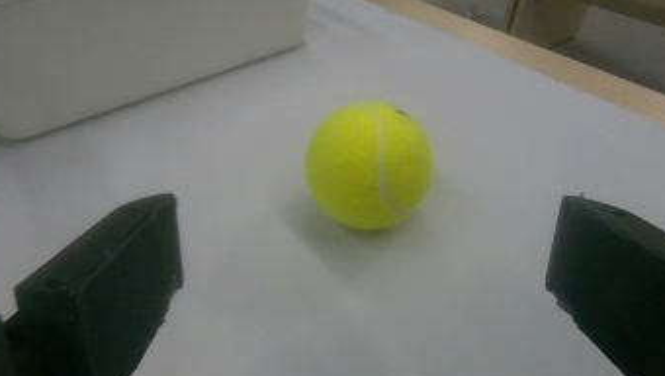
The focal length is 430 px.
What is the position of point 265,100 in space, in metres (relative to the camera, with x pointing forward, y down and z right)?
(0.334, -0.069, -0.053)

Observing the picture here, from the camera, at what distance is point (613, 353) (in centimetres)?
8.0

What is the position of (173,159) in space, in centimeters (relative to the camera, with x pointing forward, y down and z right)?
(28.1, -1.9, -10.6)

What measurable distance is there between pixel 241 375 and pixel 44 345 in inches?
5.41

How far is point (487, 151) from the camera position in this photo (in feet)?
0.97

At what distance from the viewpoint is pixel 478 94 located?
0.35 meters

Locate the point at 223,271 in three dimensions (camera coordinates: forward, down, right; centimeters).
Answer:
(21.8, 4.3, -5.6)

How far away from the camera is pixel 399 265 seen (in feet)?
0.73

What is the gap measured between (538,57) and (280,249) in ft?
1.21

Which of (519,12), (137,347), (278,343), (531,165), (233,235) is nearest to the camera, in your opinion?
(137,347)

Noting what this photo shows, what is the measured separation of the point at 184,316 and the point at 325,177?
9.4 cm

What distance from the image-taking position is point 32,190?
0.26 meters

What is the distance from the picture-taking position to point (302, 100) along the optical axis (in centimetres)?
33.6

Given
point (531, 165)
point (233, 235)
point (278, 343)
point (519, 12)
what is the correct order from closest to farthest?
point (278, 343) → point (233, 235) → point (531, 165) → point (519, 12)

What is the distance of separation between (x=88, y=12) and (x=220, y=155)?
0.12m

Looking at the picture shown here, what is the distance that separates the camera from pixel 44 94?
0.908 ft

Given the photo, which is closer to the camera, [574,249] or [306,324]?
[574,249]

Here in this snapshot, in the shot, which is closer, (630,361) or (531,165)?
(630,361)

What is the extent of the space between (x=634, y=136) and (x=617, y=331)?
0.29 meters

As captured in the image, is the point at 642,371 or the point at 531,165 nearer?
the point at 642,371

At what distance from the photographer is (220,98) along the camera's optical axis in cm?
33.4

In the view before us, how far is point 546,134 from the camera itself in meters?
0.31

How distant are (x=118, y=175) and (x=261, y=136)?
97 millimetres
